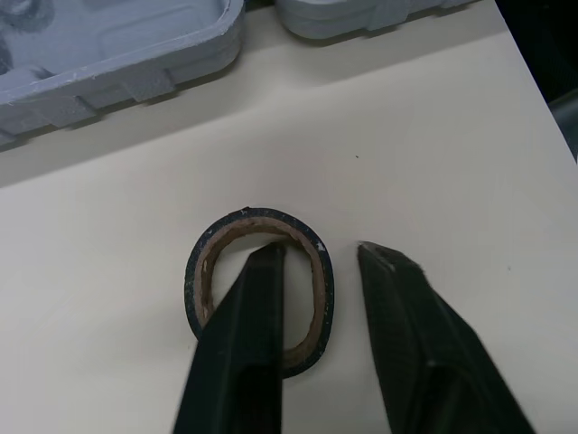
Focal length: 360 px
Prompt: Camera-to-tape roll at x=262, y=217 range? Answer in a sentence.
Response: From where the picture was taken, the tape roll at x=262, y=217 is about 95 mm away.

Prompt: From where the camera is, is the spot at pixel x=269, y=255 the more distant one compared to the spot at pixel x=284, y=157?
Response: no

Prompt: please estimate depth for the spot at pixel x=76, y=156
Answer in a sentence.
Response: The spot at pixel x=76, y=156 lies at roughly 109 mm from the camera.

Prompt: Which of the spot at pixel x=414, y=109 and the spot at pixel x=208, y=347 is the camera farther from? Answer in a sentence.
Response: Out of the spot at pixel x=414, y=109 and the spot at pixel x=208, y=347, the one further from the camera is the spot at pixel x=414, y=109.

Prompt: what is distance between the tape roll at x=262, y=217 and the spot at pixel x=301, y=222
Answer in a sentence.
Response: Between the tape roll at x=262, y=217 and the spot at pixel x=301, y=222, the distance is 11 mm.

